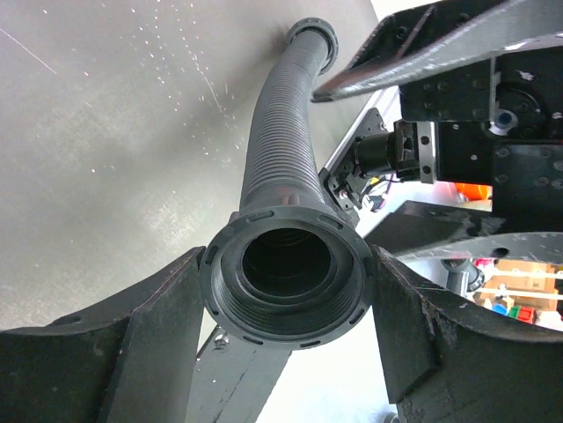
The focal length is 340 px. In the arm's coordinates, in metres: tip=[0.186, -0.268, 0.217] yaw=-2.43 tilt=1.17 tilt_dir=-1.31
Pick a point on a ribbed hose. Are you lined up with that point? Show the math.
Ribbed hose: at (280, 150)
Going straight down, the gripper lands at: (255, 255)
Error right in the image ≈ 0.024 m
Error up in the image ≈ 0.059 m
Image right, in the arm's axes = (cos(yaw), sin(yaw)) = (cos(-2.43), sin(-2.43)) = (-0.757, -0.653)
Image up, in the arm's axes = (-sin(yaw), cos(yaw)) = (0.653, -0.757)
Move = error right · image right + error up · image up = 0.024 · (-0.757, -0.653) + 0.059 · (0.653, -0.757) = (0.020, -0.060) m
Goal = tip + move = (0.186, -0.268) + (0.020, -0.060) = (0.206, -0.328) m
Length of the move = √(0.020² + (-0.060)²) = 0.063 m
Lined up (within 0.02 m)? 0.063 ≥ 0.02, so no
